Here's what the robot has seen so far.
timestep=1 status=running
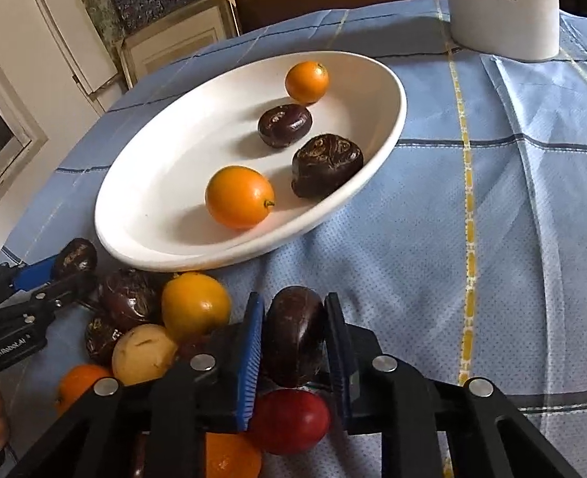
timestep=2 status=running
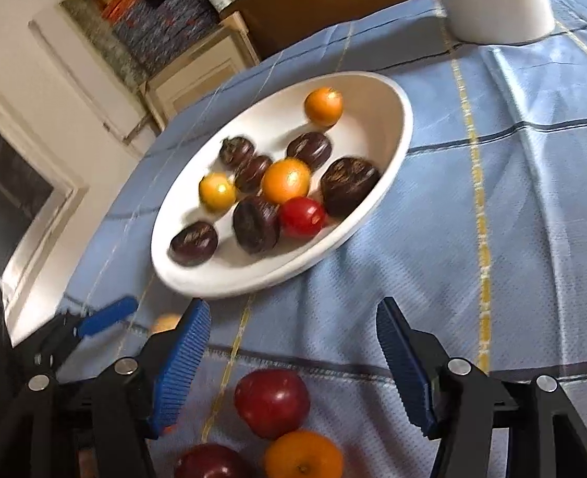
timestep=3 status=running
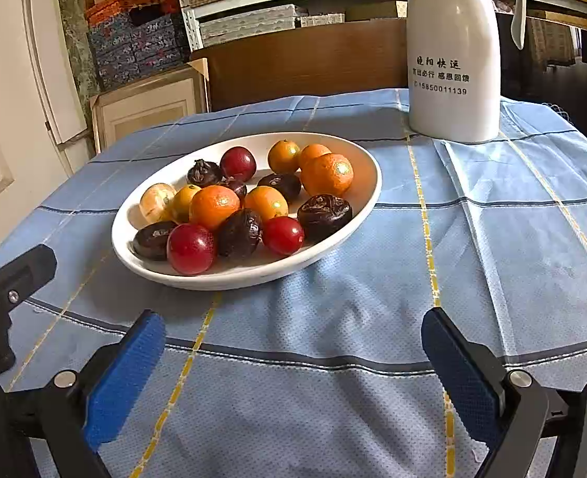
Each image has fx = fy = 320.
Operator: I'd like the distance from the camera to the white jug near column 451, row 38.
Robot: 30.0 centimetres
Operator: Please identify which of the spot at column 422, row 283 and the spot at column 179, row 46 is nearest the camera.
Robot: the spot at column 422, row 283
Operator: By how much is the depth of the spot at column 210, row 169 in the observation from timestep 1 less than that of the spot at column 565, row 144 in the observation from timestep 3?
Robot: 5.4 centimetres
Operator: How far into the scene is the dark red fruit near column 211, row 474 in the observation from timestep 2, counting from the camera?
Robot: 12.4 centimetres
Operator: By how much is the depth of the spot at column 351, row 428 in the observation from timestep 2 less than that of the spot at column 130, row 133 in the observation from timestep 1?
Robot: 26.5 centimetres
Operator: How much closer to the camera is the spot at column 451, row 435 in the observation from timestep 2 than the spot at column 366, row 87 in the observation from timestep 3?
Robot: 101.1 centimetres
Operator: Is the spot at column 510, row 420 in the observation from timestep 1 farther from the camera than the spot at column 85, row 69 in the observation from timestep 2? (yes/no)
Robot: no
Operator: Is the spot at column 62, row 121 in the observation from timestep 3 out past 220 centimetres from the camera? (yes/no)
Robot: no
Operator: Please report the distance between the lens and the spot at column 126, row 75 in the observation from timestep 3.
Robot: 125.5 centimetres
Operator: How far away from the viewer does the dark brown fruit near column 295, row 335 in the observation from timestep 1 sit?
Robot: 10.9 centimetres
